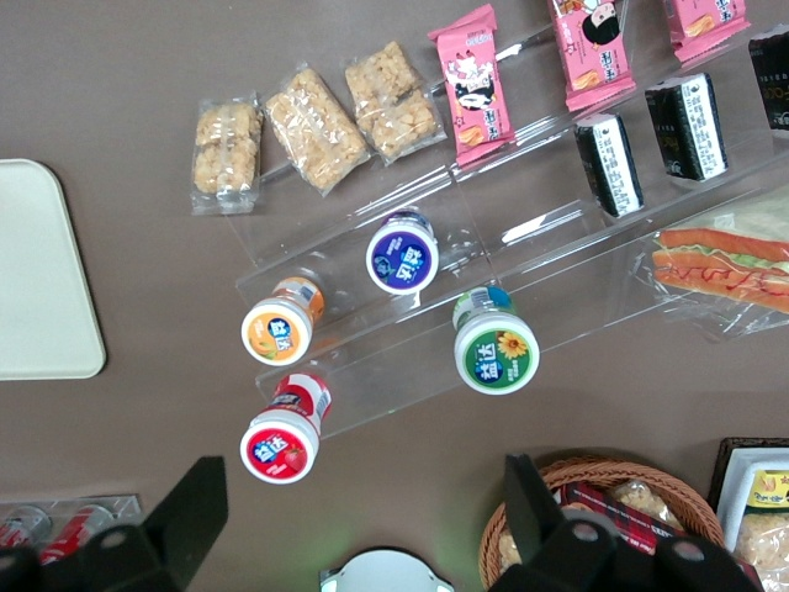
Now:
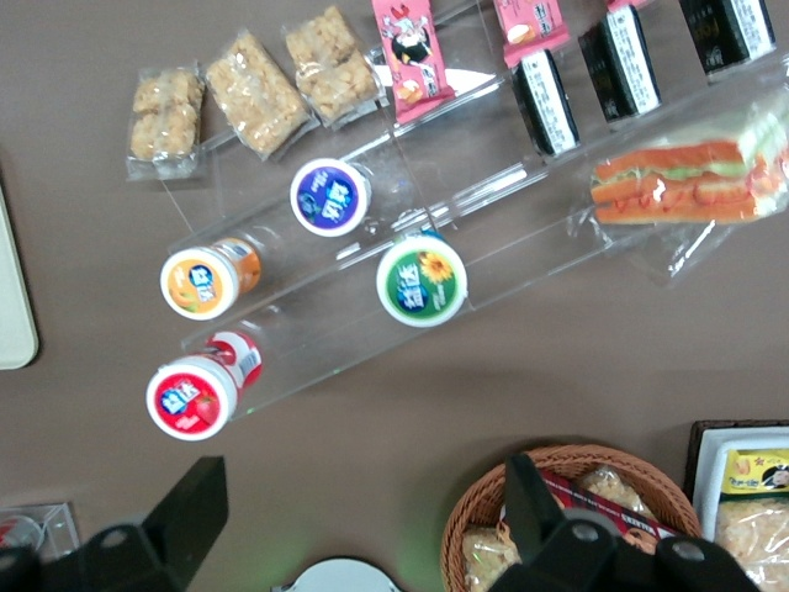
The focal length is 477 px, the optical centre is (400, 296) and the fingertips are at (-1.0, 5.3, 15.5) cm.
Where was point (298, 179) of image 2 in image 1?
[374, 242]
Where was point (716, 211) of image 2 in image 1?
[782, 302]
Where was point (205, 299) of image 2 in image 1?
[282, 348]
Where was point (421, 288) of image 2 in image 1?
[496, 362]
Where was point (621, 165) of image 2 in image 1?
[687, 239]
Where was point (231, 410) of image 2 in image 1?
[314, 456]
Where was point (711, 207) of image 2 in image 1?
[777, 298]
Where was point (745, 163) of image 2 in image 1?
out of view
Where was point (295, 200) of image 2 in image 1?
[370, 261]
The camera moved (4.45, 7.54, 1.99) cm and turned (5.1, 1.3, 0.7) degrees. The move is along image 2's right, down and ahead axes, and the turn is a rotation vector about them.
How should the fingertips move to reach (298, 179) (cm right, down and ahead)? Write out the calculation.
In image 1: (374, 242)
Lens distortion: small
With the camera's turn undone = (374, 242) rotated by (-5.1, -1.3, -0.7) degrees = (363, 285)
Disparity in y = 285 − 179 = 106 px
Pixels from centre = 285 − 296 = -11 px
Depth = (focal length × move down − pixels from centre × move ahead) ÷ disparity = (477 × 7.54 − (-11) × 1.99) ÷ 106 = (3596.58 − (-21.89)) ÷ 106 = 3618.47 ÷ 106 = 34.1 cm
Right of the camera = (x − centre x) × depth ÷ focal length = (298 − 400) × 34.1 ÷ 477 = -7.3 cm
Down from the camera = (y − centre y) × depth ÷ focal length = (179 − 296) × 34.1 ÷ 477 = -8.4 cm
From the fingertips = (right, down, depth) − fingertips = (-7.3, -8.4, 34.1) − (-1.0, 5.3, 15.5) = (-6.3, -13.7, 18.6) cm
Between the fingers? no
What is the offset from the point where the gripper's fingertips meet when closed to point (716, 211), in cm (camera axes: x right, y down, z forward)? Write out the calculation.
In image 1: (782, 302)
Lens distortion: small
With the camera's turn undone = (782, 302) rotated by (-5.1, -1.3, -0.7) degrees = (767, 340)
Disparity in y = 340 − 211 = 129 px
Pixels from centre = 340 − 296 = 44 px
Depth = (focal length × move down − pixels from centre × move ahead) ÷ disparity = (477 × 7.54 − 44 × 1.99) ÷ 129 = (3596.58 − 87.56) ÷ 129 = 3509.02 ÷ 129 = 27.2 cm
Right of the camera ≈ 18.3 cm
Down from the camera ≈ -4.9 cm
From the fingertips = (right, down, depth) − fingertips = (18.3, -4.9, 27.2) − (-1.0, 5.3, 15.5) = (19.3, -10.2, 11.7) cm
Between the fingers? no
